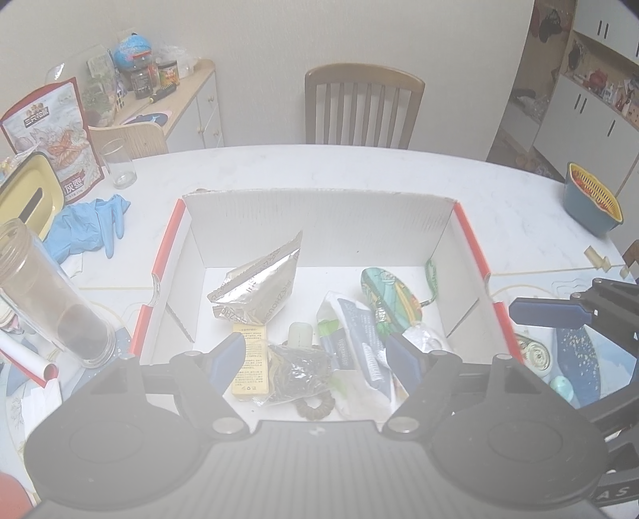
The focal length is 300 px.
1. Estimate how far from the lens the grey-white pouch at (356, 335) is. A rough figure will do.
about 23 cm
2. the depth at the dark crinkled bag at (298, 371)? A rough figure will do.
about 23 cm
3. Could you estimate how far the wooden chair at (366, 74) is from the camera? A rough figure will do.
about 91 cm
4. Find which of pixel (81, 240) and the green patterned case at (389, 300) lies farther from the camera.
pixel (81, 240)
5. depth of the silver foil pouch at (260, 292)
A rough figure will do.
about 25 cm
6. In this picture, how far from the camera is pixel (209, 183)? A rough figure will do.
about 45 cm
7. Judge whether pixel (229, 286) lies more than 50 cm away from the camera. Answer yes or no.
no
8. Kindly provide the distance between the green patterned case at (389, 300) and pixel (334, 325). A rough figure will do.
about 6 cm
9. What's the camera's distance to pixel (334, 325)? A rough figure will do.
about 25 cm
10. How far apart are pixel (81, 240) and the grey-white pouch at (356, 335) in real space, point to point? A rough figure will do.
about 40 cm
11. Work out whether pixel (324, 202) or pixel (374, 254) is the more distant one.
pixel (374, 254)
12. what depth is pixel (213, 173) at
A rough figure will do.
about 47 cm
